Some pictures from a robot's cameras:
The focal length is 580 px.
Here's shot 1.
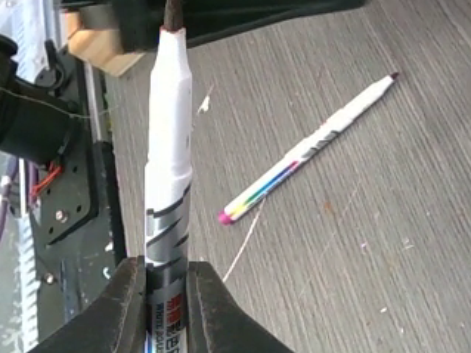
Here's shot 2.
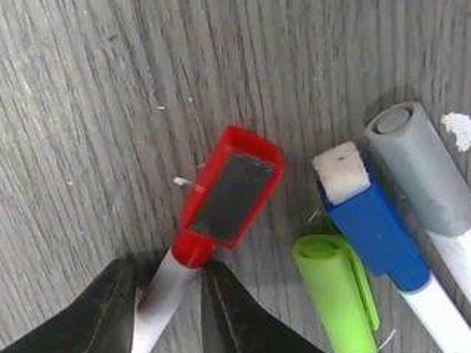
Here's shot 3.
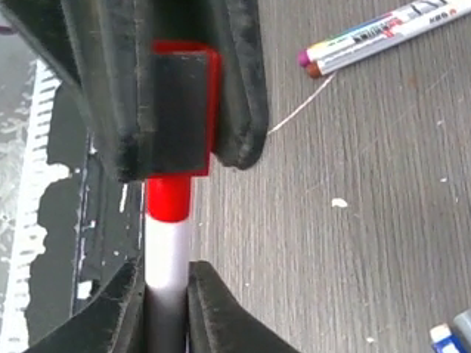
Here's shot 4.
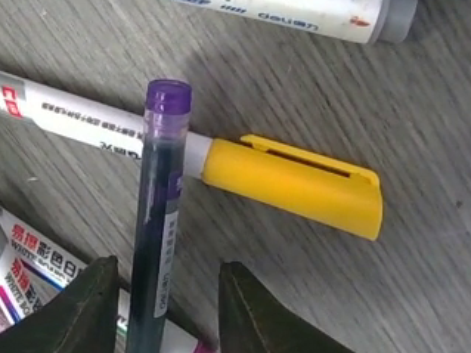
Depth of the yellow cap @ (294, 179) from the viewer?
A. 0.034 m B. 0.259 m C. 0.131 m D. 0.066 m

C. 0.131 m

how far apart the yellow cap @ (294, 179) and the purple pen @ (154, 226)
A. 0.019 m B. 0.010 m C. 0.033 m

C. 0.033 m

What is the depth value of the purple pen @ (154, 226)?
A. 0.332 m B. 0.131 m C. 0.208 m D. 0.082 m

B. 0.131 m

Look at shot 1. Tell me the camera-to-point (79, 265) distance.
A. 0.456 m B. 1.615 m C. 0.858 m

A. 0.456 m

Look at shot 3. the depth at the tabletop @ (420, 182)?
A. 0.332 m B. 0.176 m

A. 0.332 m

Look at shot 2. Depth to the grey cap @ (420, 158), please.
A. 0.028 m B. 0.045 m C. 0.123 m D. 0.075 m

C. 0.123 m

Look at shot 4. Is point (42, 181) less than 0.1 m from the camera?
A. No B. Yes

A. No

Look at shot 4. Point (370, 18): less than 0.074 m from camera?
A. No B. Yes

A. No

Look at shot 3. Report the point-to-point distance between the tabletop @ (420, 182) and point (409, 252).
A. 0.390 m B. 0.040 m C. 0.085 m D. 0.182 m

B. 0.040 m

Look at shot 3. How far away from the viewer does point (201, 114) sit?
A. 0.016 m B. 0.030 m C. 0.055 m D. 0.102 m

D. 0.102 m

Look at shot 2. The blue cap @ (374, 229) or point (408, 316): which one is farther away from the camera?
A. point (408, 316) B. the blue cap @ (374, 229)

A. point (408, 316)

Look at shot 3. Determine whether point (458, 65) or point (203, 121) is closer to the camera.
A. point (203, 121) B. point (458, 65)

A. point (203, 121)

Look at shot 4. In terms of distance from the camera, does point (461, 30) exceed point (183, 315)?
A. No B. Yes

A. No

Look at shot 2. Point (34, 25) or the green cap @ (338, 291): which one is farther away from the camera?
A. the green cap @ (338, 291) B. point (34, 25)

A. the green cap @ (338, 291)

